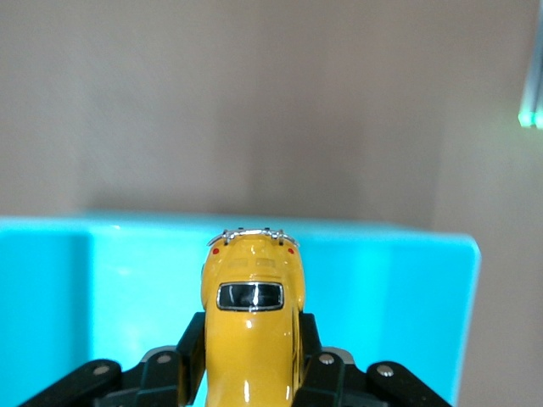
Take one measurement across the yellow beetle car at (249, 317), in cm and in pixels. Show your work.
Real size ≈ 4.0 cm
Edges: (205, 317), (299, 317)
Size in the image = 299 − 205 = 94 px
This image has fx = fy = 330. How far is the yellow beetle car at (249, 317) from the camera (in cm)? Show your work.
Distance from the camera = focal length × real size / size in the image = 330 × 4.0 / 94 = 14.0 cm
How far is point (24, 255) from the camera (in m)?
0.21
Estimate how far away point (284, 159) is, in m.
0.30
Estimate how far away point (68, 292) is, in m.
0.27
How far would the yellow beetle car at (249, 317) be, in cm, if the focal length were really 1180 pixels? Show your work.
Distance from the camera = focal length × real size / size in the image = 1180 × 4.0 / 94 = 50.2 cm
